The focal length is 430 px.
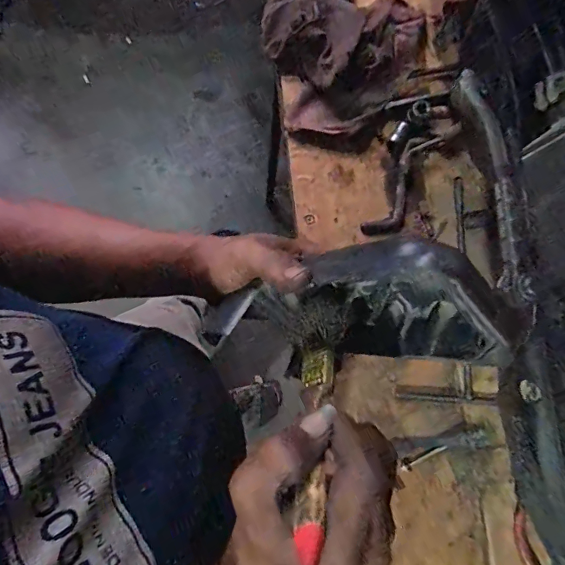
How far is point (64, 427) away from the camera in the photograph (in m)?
0.22

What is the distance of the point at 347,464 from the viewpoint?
0.758 ft

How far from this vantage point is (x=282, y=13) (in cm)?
62.5

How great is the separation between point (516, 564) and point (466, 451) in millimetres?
130

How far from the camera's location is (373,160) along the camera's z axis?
0.63 metres

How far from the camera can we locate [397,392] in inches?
22.25

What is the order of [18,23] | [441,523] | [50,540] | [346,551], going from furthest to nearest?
[18,23]
[441,523]
[346,551]
[50,540]

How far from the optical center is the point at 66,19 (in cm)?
142.9

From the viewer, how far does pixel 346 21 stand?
0.59 meters

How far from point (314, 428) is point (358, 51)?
1.846ft

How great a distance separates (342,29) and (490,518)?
66.8cm

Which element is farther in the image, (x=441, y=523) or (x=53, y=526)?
(x=441, y=523)

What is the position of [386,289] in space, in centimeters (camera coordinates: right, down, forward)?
(7.3, 0.4, 30.4)

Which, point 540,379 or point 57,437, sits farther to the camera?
point 540,379

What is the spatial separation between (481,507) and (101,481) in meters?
0.49

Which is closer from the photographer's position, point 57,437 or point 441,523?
point 57,437

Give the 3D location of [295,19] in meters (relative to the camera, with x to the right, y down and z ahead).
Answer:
(0.019, -0.387, 0.612)

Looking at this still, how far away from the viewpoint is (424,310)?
1.003ft

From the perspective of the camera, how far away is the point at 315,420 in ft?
0.80

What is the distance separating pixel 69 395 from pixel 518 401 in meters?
0.28

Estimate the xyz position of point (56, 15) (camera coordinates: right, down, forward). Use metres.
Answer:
(-0.771, -0.912, 1.418)

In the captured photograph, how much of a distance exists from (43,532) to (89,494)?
27mm

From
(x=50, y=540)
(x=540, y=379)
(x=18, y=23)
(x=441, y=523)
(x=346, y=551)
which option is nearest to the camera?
(x=50, y=540)
